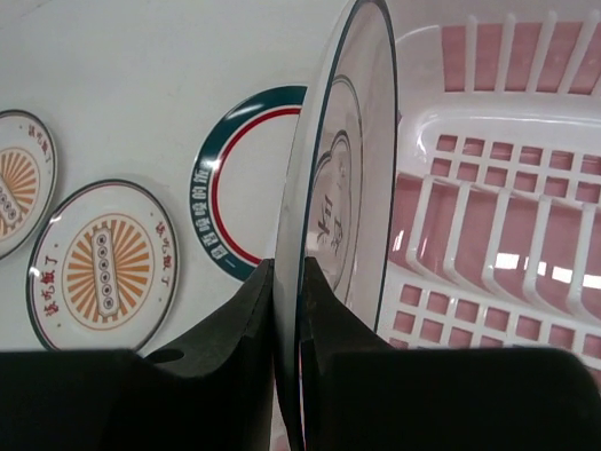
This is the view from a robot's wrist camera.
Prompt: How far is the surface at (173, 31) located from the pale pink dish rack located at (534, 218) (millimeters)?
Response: approx 396 millimeters

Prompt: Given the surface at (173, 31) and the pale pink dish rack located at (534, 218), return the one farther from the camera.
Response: That's the surface at (173, 31).

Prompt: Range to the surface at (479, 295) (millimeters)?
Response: The depth is 310 millimeters.

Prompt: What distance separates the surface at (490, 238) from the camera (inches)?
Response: Somewhere near 12.2 inches.

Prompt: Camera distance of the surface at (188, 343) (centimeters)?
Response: Roughly 8.1 centimeters.

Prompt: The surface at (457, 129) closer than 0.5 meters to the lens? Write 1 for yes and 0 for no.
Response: 1

